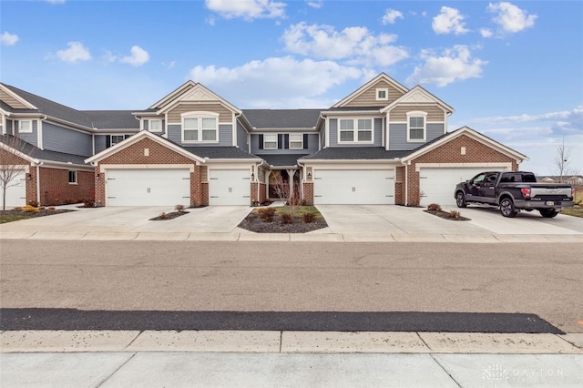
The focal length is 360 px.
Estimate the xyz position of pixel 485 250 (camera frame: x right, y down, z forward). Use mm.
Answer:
(5272, 1526, 9727)

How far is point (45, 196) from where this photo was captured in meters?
22.0

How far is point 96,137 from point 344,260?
28.3 meters

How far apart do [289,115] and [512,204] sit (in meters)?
21.1

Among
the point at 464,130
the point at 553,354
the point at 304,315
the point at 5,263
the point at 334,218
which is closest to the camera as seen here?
the point at 553,354

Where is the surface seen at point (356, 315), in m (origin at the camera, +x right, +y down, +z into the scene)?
(0.92, 1.71, 5.02)

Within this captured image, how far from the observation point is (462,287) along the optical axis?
6.29 meters

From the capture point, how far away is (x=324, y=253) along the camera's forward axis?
361 inches

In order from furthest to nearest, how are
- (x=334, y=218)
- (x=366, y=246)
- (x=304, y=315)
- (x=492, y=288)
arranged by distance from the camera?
1. (x=334, y=218)
2. (x=366, y=246)
3. (x=492, y=288)
4. (x=304, y=315)

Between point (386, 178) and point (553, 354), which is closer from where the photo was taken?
point (553, 354)

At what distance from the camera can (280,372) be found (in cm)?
355

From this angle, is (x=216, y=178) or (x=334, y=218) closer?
(x=334, y=218)

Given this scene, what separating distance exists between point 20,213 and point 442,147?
22.1 meters

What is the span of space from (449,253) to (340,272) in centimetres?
359

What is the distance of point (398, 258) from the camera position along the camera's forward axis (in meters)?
8.66

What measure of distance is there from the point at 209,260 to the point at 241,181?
13.6m

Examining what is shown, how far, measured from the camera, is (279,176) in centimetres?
2902

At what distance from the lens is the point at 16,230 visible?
12352mm

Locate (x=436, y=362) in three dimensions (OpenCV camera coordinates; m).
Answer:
(1.51, 1.76, 3.72)

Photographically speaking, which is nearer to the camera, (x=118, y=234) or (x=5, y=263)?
(x=5, y=263)

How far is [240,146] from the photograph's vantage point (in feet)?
84.9

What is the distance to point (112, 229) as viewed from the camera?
12.6 m

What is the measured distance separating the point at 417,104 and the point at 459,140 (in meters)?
4.24
